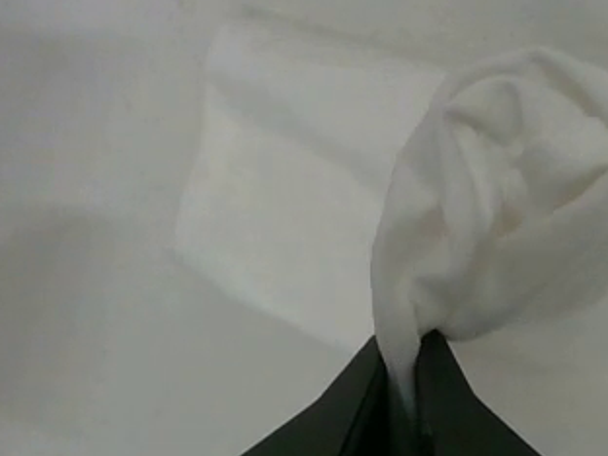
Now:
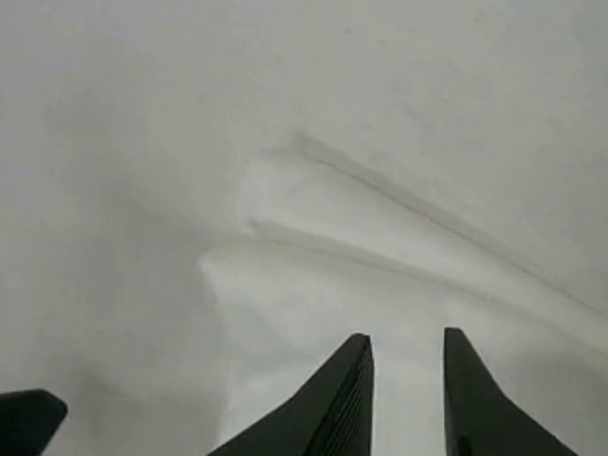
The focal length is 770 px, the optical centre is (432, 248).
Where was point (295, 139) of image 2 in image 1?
[219, 6]
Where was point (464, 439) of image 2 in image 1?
on the gripper
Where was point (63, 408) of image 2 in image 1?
moved
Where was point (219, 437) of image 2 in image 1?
[123, 295]
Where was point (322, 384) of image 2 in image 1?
on the gripper
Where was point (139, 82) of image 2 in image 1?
out of view
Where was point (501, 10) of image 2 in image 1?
out of view
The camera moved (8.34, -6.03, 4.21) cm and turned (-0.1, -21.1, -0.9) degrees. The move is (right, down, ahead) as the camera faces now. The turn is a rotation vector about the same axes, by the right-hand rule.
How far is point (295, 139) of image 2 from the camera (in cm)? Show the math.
Match in image 1: (219, 6)
Lens distortion: small
Corrected for the turn = (219, 6) rotated by (0.1, 21.1, 0.9) degrees = (512, 11)
Shift in x = 512 - 295 = 217 px
Pixels from centre = 512 - 432 = 80 px
Depth = (focal length * move right - pixels from centre * move ahead) / shift = (770 * 8.34 - 80 * 4.21) / 217 = (6421.8 - 336.8) / 217 = 6085 / 217 = 28.0 cm
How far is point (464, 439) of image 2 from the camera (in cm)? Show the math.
Match in image 1: it moves with the camera, so can't triangulate
Estimated depth: about 9.2 cm
